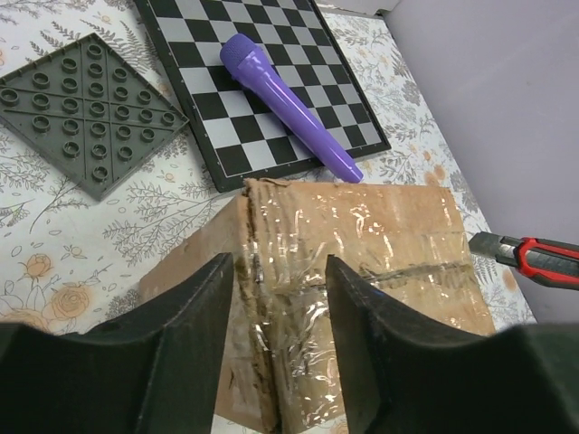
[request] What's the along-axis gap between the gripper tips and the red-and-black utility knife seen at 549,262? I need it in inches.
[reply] 2.1
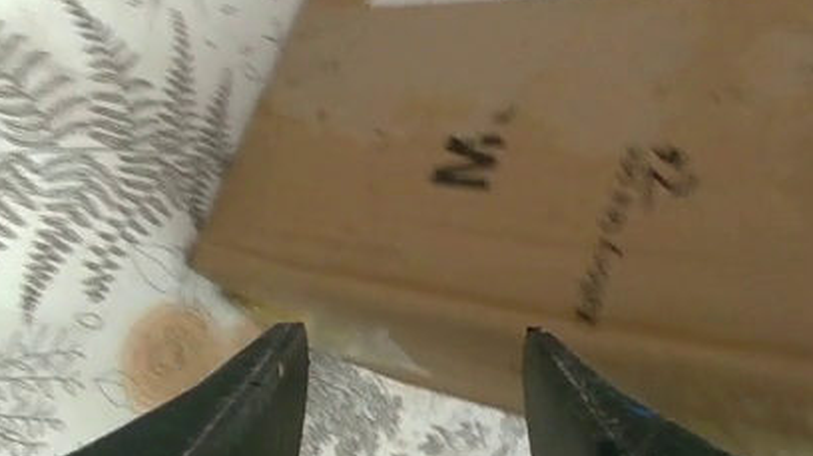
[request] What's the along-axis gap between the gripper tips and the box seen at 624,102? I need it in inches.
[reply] 2.9
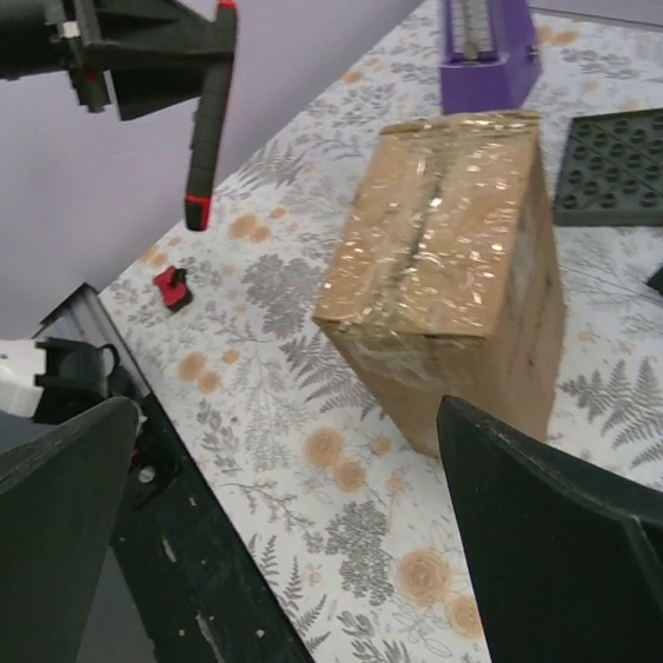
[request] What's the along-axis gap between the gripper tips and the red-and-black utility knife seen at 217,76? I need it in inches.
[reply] 9.8
